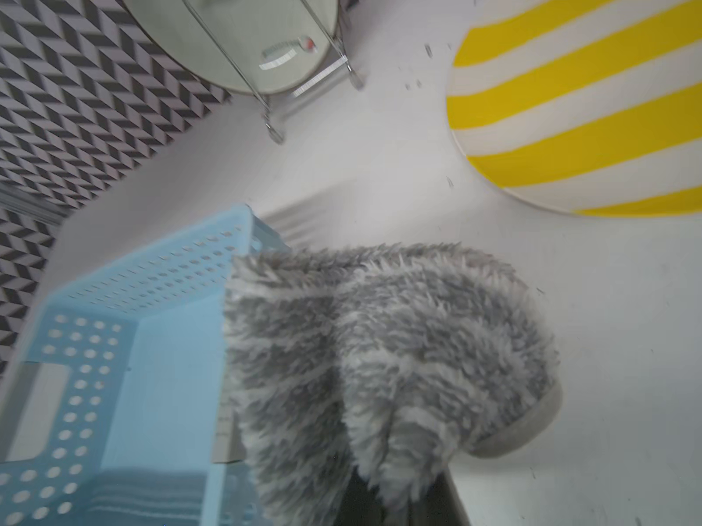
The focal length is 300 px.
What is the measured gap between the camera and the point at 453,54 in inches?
10.90

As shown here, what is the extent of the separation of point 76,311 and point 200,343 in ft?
0.48

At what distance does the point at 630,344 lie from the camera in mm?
142

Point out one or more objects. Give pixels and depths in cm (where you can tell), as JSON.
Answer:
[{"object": "grey fluffy cloth", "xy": [383, 346]}, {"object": "yellow-striped plate", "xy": [619, 114], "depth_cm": 18.3}]

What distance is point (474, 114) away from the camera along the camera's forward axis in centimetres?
23.4

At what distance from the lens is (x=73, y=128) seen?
53.6cm

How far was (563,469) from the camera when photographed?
0.451ft

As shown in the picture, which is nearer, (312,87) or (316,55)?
(316,55)

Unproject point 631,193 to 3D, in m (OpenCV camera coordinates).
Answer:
(0.163, -0.038, 0.162)

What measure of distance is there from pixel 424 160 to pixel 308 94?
0.644 ft

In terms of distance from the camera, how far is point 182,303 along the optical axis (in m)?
0.33

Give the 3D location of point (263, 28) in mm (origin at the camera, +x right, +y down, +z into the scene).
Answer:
(-81, -204, 286)

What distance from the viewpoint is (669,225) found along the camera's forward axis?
150 mm

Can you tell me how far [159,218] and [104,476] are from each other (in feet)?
0.95

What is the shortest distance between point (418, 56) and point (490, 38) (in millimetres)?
70

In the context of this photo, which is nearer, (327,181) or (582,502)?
(582,502)

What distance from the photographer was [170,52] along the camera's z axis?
289 millimetres
